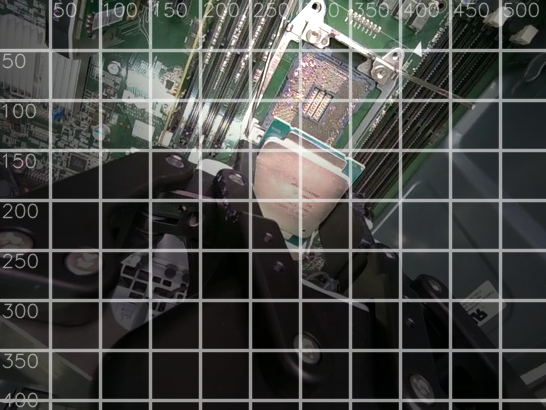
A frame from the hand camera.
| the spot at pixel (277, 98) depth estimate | 212 mm. |
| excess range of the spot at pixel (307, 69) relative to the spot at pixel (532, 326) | 64 mm. |
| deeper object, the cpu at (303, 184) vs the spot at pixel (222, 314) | The cpu at (303, 184). |
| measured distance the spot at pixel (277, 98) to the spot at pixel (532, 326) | 173 mm. |
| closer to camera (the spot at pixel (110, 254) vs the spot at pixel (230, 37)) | The spot at pixel (110, 254). |
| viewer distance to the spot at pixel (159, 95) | 213 mm. |
